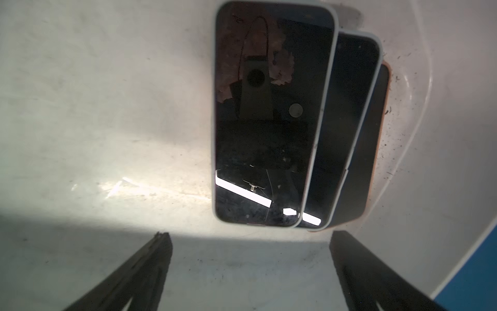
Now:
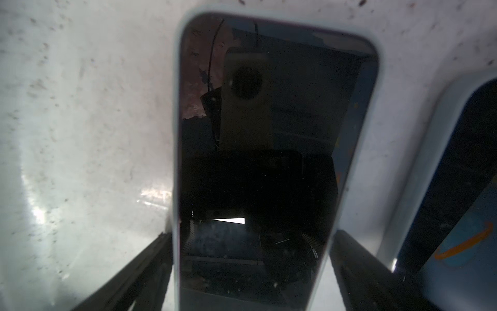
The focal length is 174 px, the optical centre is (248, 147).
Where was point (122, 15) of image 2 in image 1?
out of view
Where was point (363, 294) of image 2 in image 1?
on the gripper
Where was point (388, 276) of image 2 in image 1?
on the gripper
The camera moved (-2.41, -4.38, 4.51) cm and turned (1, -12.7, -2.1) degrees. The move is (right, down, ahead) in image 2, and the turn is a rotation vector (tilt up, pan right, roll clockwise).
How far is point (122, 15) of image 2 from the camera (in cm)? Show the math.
Match in image 1: out of view, so can't triangulate
Depth by eye ≈ 6.4 cm
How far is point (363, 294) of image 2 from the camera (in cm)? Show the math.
Match in image 1: it moves with the camera, so can't triangulate
Depth by eye ≈ 6.8 cm
